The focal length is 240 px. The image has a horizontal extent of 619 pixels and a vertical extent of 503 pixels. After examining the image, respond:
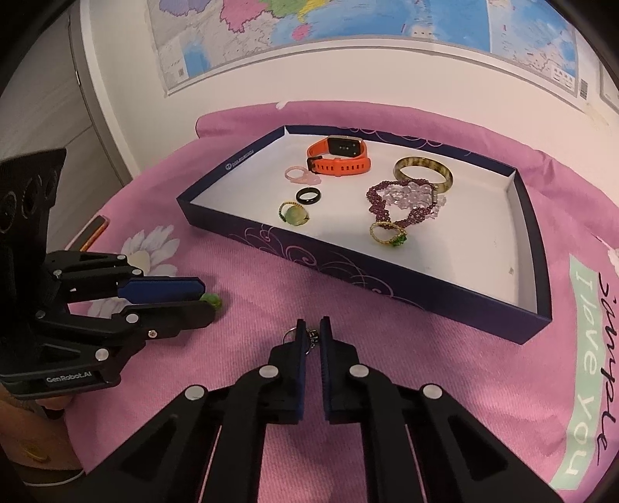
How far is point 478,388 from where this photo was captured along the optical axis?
0.091 meters

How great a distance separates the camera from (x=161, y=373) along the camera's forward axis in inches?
4.77

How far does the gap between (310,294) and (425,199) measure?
11.4 centimetres

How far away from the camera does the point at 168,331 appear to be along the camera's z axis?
0.108 m

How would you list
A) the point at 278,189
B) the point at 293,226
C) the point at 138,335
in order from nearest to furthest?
the point at 138,335
the point at 293,226
the point at 278,189

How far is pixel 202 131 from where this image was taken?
468mm

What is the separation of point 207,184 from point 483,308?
0.832 feet

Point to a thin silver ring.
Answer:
(312, 337)

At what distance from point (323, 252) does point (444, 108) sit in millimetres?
290

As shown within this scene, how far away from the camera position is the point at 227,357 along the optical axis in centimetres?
12.6

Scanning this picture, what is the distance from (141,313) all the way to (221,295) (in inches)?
2.41

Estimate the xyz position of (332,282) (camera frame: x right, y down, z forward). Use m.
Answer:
(0.014, 0.009, 0.149)

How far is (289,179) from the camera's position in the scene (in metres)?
0.232

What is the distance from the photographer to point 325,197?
0.206 m

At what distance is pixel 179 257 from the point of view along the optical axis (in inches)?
7.39

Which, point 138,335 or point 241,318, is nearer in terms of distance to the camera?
point 138,335

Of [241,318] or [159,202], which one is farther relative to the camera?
[159,202]

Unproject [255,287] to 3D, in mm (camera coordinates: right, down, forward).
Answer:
(-37, 13, 156)
